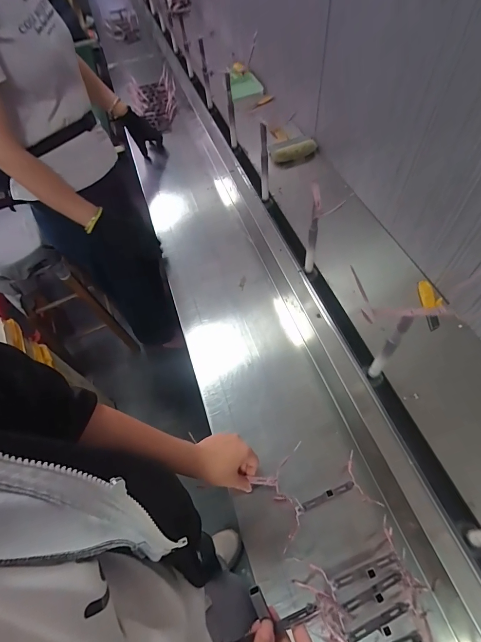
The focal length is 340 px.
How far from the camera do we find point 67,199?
814 millimetres

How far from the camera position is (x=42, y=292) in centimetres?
122.2

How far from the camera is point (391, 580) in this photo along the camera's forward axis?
44.7 centimetres

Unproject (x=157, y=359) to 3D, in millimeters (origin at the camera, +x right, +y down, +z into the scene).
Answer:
(-410, 188, 1649)

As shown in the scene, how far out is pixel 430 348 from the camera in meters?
0.72

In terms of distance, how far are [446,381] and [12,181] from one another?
3.462 ft

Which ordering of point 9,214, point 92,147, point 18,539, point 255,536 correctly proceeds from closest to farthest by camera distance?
point 18,539
point 255,536
point 92,147
point 9,214

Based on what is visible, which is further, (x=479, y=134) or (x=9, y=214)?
(x=9, y=214)

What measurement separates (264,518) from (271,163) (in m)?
0.86

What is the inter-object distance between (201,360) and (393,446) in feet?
1.33

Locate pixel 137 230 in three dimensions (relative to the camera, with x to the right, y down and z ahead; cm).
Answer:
(-40.1, -35.2, 129.9)

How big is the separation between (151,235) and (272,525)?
3.652 ft

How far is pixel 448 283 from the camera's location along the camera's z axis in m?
0.64

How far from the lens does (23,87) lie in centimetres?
69.7

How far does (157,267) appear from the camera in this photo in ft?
4.83

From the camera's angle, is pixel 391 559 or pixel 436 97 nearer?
pixel 391 559

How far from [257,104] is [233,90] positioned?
9.4 centimetres

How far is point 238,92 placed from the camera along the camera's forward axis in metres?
1.15

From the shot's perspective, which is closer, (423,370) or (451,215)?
(451,215)

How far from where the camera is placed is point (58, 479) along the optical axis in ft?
0.62

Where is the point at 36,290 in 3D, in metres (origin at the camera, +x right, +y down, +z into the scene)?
(-0.725, -0.108, 1.194)

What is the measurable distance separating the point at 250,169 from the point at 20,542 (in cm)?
107.6

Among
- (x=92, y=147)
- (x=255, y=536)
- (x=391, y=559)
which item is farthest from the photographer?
(x=92, y=147)
